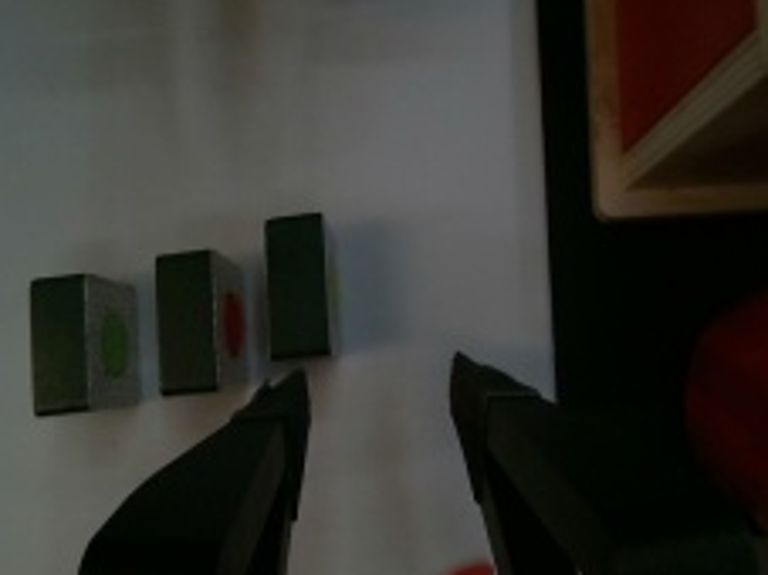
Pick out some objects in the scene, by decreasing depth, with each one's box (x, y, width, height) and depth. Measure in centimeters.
red round object: [223, 294, 21, 65]; 19.4 cm
dark green block: [30, 274, 109, 142]; 18.0 cm
dark green block: [156, 250, 91, 146]; 17.8 cm
dark green block: [264, 213, 71, 149]; 17.6 cm

